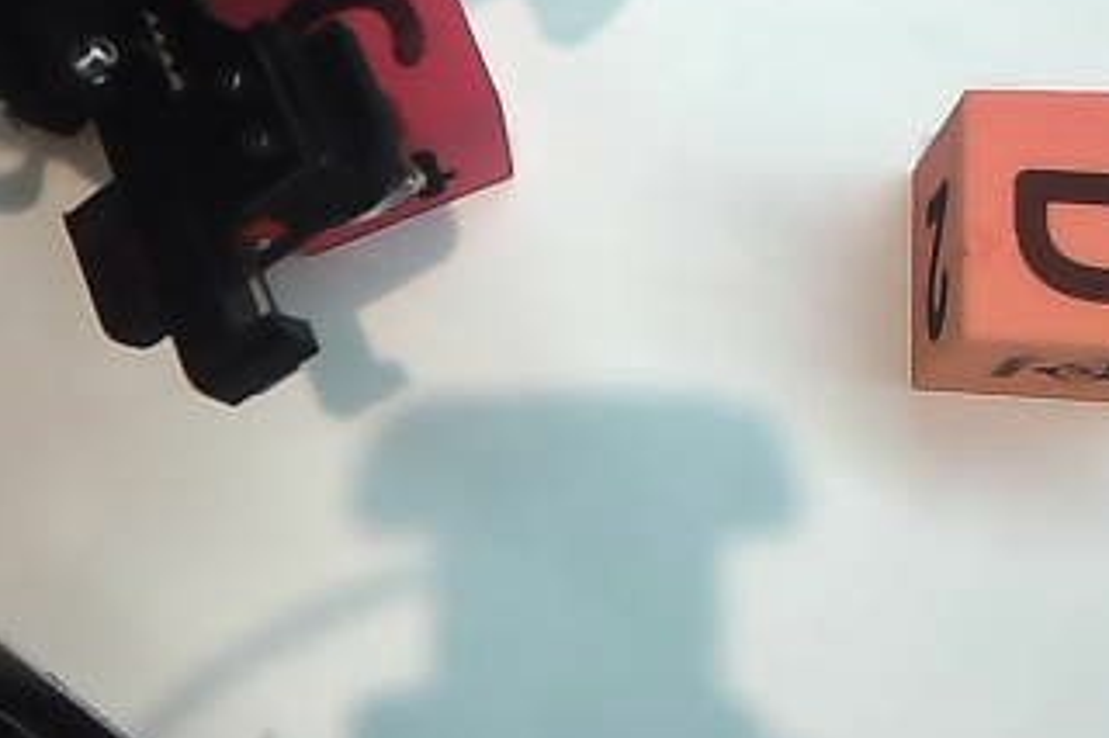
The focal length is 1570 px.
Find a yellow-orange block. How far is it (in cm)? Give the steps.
Location: (1079, 220)
Endpoints: (1083, 95), (1083, 396)
Size in the image = 396 - 95 = 301 px
Real size: about 6.2 cm
Depth = focal length * real size / size in the image = 1570 * 6.2 / 301 = 32.3 cm
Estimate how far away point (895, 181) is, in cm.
35.1
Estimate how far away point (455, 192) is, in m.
0.351
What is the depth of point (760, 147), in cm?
35.6
